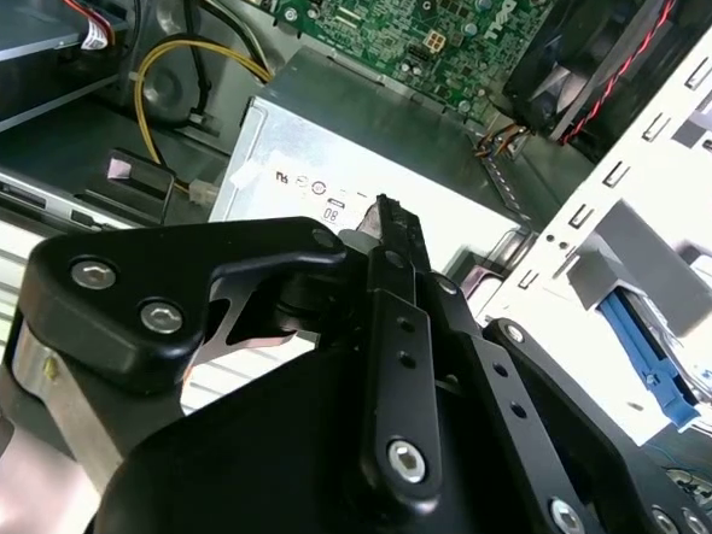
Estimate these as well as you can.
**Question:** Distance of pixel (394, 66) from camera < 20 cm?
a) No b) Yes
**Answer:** a

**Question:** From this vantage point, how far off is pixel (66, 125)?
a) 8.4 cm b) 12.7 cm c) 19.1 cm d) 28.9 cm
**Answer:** d

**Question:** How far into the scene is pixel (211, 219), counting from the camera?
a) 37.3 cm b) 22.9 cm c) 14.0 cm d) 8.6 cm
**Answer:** b

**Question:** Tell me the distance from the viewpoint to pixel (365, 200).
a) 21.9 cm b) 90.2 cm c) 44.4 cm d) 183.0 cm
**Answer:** a

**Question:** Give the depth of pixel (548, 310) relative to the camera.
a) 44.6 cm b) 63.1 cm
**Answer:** a

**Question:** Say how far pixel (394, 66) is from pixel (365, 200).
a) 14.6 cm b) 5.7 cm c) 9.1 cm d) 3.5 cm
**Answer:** a

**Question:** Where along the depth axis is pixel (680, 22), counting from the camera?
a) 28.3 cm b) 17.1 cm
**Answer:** b

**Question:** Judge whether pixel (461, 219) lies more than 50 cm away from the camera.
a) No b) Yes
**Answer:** a

